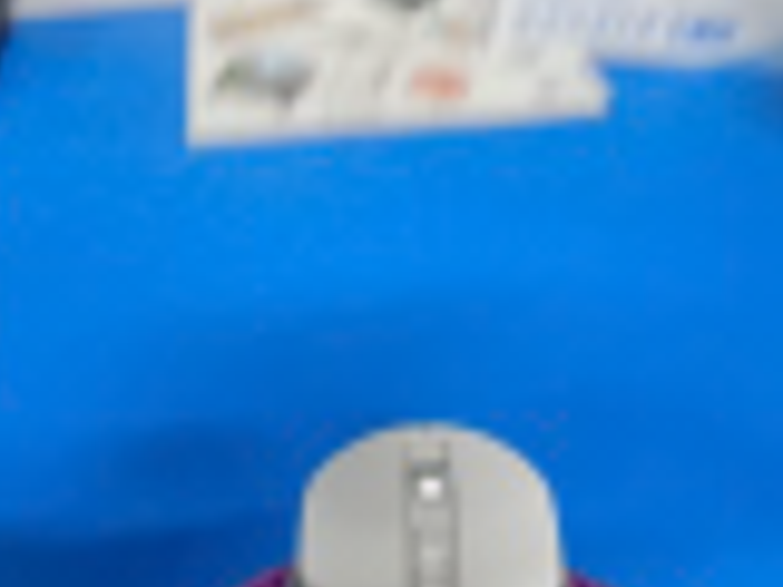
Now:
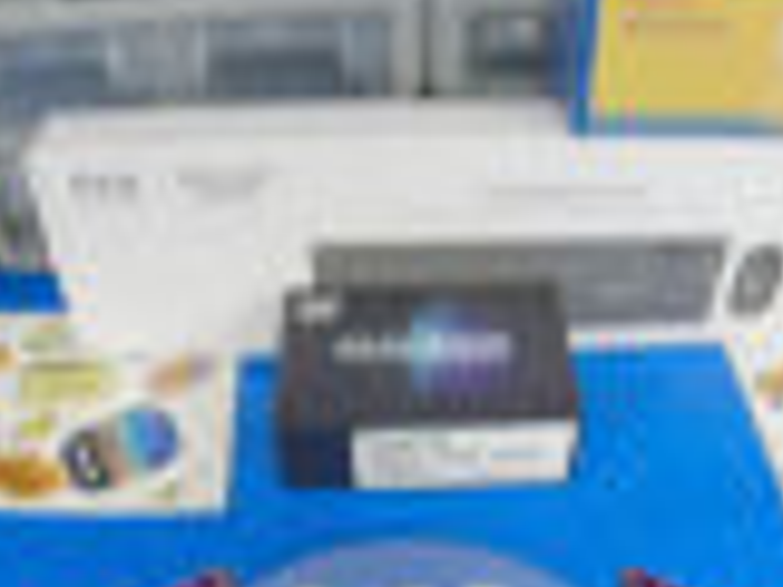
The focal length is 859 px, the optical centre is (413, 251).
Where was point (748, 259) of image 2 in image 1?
out of view
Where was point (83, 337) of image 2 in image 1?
out of view
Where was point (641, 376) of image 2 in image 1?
[94, 28]
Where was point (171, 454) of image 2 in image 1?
out of view
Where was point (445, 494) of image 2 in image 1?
out of view
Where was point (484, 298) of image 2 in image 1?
out of view
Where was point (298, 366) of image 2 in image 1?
out of view
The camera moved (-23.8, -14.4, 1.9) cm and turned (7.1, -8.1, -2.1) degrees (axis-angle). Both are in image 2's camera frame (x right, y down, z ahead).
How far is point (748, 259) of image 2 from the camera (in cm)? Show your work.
Same point in image 1: out of view, so can't triangulate
Depth ≈ 44.2 cm
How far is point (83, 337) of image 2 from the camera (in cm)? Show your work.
Same point in image 1: out of view, so can't triangulate
Depth ≈ 47.0 cm
